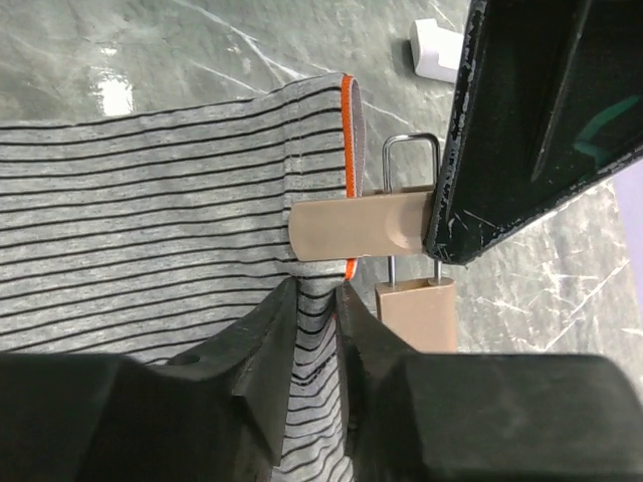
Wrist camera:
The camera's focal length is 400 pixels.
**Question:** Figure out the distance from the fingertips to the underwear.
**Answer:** 7.3 cm

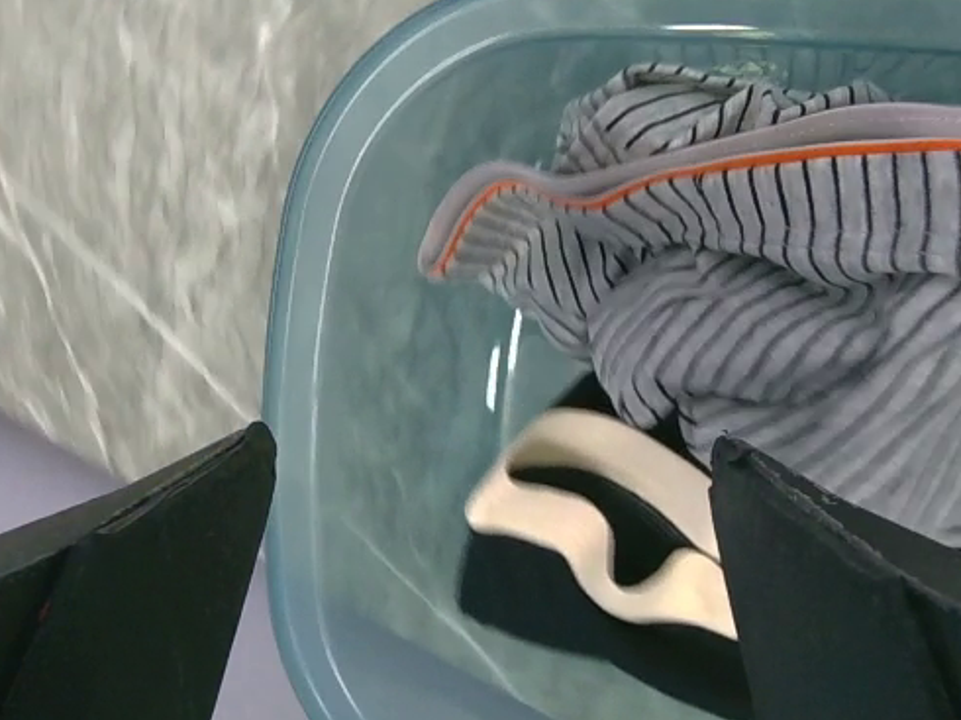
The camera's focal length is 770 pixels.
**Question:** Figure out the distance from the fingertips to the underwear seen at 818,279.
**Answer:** 9.3 cm

